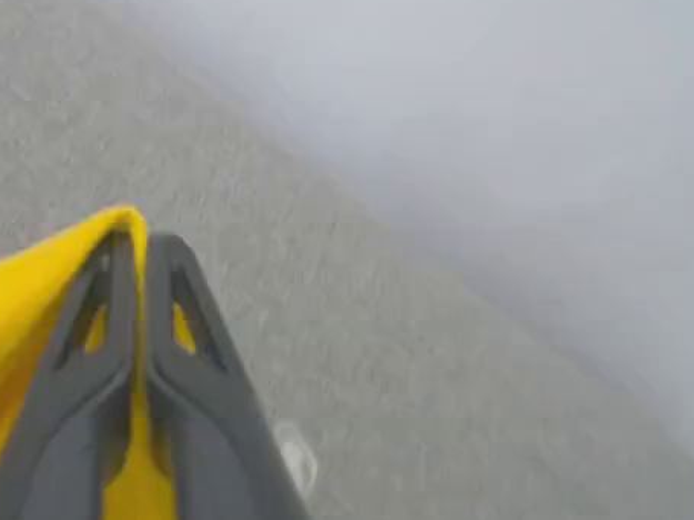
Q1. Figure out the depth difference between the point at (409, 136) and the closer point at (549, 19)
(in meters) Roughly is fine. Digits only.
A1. 0.07

